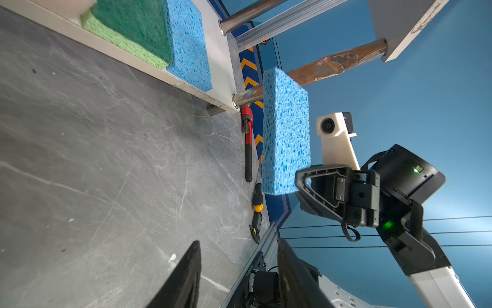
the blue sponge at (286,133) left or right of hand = right
